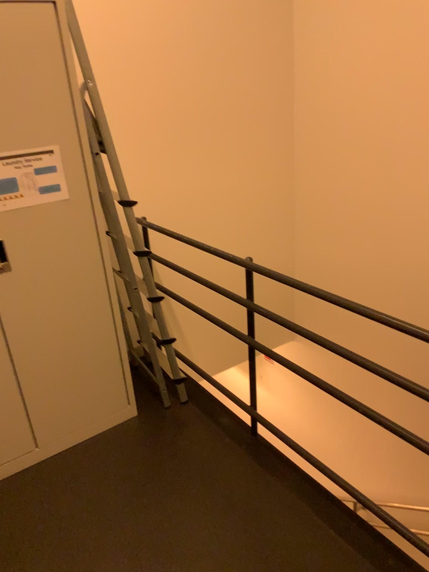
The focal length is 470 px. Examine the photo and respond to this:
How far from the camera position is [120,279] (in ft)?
7.96

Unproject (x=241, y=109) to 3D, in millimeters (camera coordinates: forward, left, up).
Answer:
(2928, -171, 1050)

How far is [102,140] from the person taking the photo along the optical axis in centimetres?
197

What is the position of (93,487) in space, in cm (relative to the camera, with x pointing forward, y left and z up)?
(202, 51, -88)

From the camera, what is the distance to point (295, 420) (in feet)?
13.1

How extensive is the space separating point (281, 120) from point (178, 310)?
4.68 feet

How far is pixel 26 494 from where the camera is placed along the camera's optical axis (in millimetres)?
2018

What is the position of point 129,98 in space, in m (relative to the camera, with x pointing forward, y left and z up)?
(2.50, 0.44, 0.96)

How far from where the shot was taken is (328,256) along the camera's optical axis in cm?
322

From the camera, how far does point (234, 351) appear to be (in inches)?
141

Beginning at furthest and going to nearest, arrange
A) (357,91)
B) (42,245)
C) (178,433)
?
(357,91), (178,433), (42,245)

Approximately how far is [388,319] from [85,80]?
145 centimetres

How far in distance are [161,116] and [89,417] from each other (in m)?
1.64

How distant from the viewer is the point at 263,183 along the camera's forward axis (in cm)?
320

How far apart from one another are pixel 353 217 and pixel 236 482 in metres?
1.75

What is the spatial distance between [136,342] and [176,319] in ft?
2.18

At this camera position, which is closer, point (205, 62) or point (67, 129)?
point (67, 129)

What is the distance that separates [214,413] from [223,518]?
641mm

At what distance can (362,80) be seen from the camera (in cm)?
265

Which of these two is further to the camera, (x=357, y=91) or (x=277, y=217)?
(x=277, y=217)

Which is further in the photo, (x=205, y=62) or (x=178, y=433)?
(x=205, y=62)

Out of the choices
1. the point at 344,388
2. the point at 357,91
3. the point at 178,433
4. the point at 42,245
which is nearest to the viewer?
the point at 42,245

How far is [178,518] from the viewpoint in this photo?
72.3 inches
